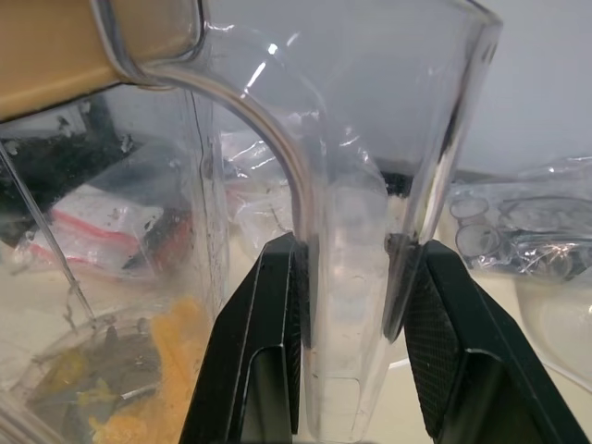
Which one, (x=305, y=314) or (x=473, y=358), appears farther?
(x=305, y=314)

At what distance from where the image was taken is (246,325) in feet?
0.208

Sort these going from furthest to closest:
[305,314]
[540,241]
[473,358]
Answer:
[540,241] → [305,314] → [473,358]

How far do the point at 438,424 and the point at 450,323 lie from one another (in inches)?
0.83

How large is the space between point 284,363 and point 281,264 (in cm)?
2.0

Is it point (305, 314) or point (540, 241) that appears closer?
point (305, 314)

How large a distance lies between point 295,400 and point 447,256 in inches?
1.66

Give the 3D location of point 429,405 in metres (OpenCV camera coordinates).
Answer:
(0.027, 0.036, 0.071)

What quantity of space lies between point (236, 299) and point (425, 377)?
41 mm

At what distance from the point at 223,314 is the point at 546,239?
0.428 metres

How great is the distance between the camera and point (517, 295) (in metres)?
0.377

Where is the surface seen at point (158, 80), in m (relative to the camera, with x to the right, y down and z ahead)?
(-0.026, -0.027, 0.069)

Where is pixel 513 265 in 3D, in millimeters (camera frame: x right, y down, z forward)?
(242, 47, 399)

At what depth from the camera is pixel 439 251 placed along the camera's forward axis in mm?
77

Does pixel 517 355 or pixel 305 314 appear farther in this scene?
pixel 305 314

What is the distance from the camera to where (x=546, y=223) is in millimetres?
398

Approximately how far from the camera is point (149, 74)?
0.066m

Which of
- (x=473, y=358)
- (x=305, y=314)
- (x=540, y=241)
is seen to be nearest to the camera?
(x=473, y=358)

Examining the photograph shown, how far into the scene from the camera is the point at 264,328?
0.063 meters

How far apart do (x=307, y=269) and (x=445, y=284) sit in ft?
0.093

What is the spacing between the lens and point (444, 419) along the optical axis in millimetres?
66

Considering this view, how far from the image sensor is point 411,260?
0.076 meters

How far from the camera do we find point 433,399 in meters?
0.069
